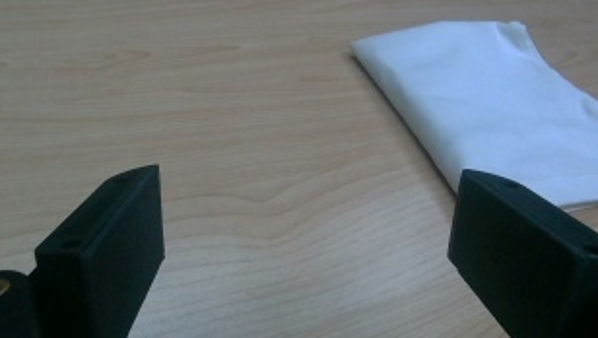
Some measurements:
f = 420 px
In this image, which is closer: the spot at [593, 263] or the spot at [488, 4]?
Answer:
the spot at [593, 263]
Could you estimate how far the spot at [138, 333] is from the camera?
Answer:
roughly 17.3 cm
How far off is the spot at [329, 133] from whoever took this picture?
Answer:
roughly 28.8 cm
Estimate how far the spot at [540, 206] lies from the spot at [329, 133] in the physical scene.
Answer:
roughly 20.9 cm
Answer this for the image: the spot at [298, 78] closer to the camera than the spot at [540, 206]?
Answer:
no
